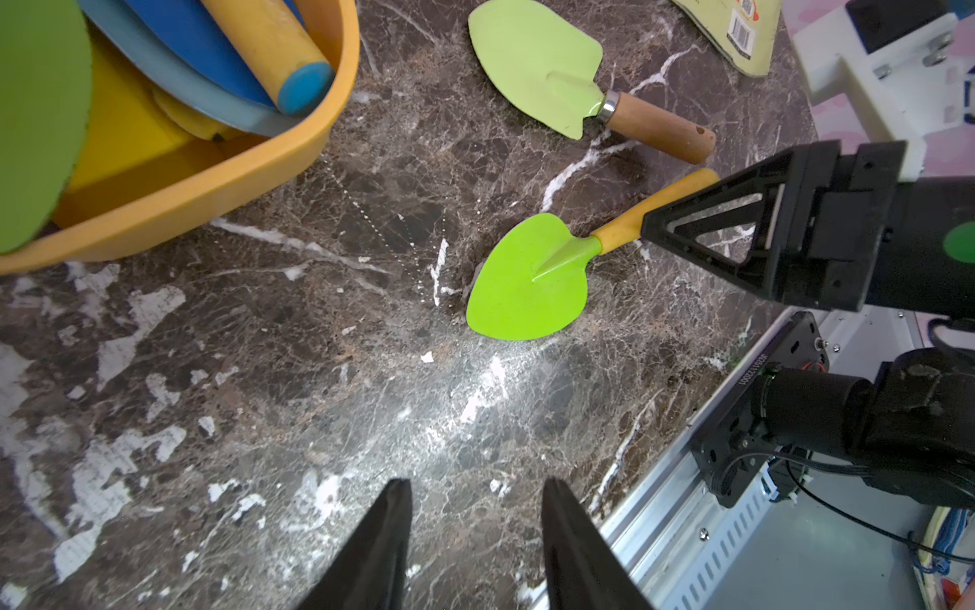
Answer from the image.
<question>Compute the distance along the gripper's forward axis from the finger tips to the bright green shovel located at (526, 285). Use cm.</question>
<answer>13.7</answer>
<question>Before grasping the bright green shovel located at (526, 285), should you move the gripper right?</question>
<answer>Yes.</answer>
